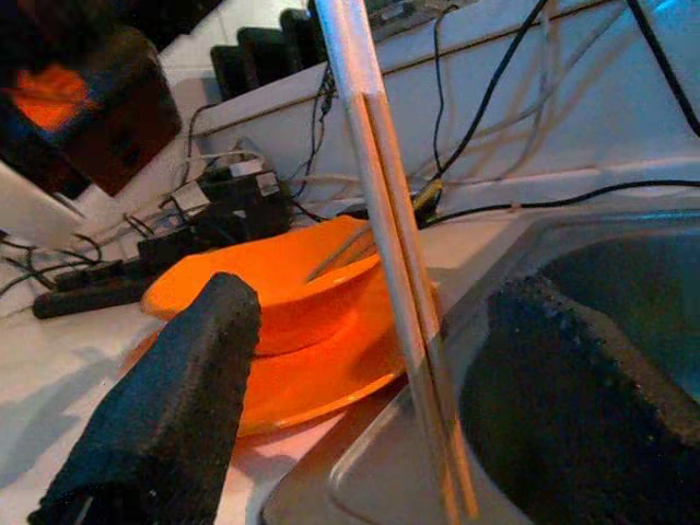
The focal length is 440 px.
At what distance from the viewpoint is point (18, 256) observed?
0.677 m

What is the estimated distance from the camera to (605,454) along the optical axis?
0.067 m

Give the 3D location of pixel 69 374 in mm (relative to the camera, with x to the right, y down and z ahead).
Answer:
(-245, 103, 381)

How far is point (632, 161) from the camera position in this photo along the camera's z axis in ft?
1.495

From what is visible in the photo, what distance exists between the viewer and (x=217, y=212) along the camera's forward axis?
69.7 cm

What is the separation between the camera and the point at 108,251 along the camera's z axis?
745mm

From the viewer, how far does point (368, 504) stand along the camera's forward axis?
0.543ft

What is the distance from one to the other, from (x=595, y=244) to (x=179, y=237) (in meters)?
0.470

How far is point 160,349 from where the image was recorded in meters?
0.072

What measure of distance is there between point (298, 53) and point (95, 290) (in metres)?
0.470

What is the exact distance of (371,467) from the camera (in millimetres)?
183

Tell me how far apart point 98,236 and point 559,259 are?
72.3 centimetres

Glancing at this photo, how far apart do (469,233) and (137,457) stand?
46.3cm

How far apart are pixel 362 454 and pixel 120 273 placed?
515 millimetres

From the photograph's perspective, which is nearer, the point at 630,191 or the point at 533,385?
the point at 533,385

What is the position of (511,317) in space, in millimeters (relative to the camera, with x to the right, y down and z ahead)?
(35, 13, 93)

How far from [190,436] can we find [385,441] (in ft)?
0.494

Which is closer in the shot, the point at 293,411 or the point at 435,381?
the point at 435,381

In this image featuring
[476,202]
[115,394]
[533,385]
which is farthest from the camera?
[476,202]

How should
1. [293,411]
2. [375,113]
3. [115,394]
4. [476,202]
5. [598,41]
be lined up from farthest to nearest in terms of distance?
[476,202]
[598,41]
[293,411]
[375,113]
[115,394]

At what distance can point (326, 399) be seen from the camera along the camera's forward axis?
0.215m

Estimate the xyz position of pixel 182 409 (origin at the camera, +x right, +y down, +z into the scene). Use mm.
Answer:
(-24, 22, 63)

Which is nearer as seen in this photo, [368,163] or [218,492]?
[218,492]
